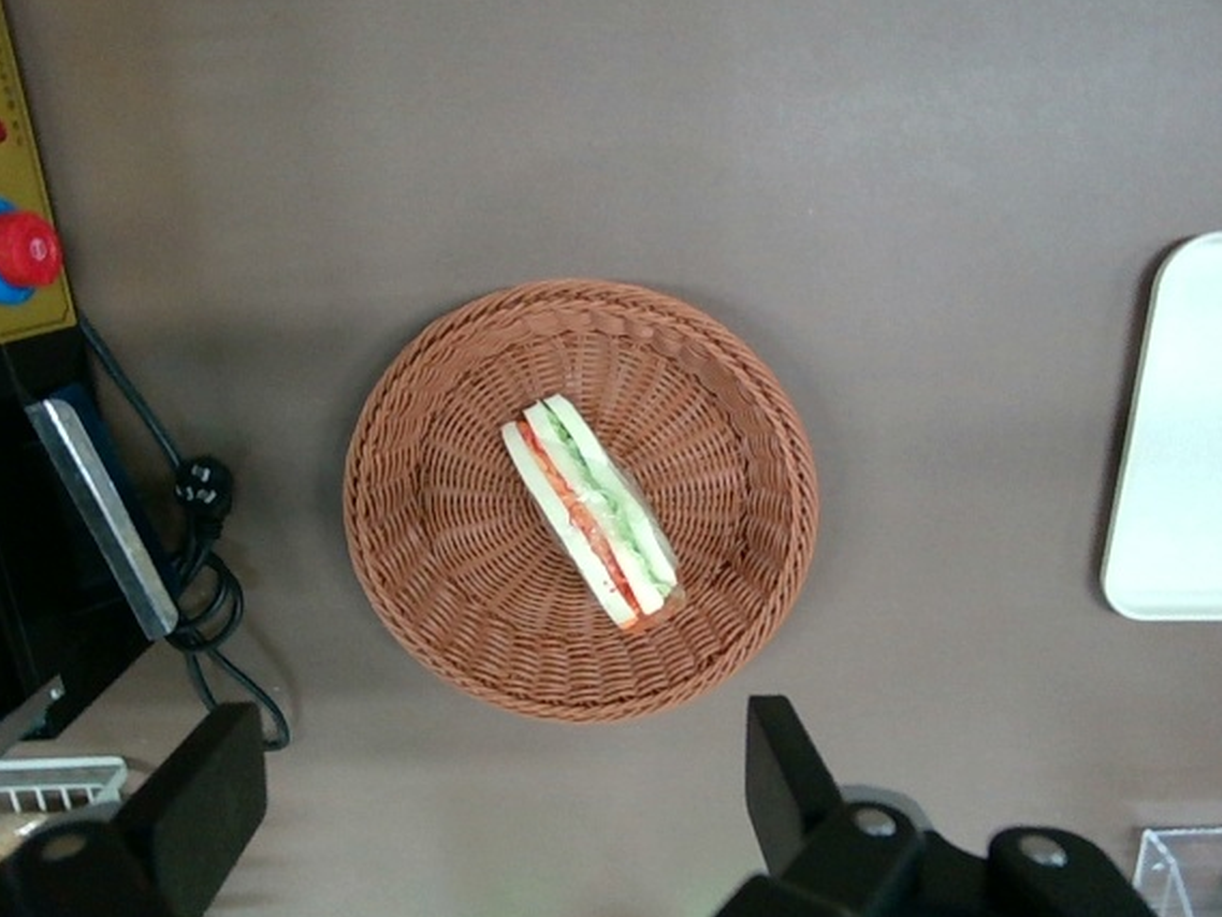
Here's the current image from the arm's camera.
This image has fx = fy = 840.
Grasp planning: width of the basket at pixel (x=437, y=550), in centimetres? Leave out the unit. 29.0
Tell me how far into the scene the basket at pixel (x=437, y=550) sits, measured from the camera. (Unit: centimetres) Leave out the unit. 56.9
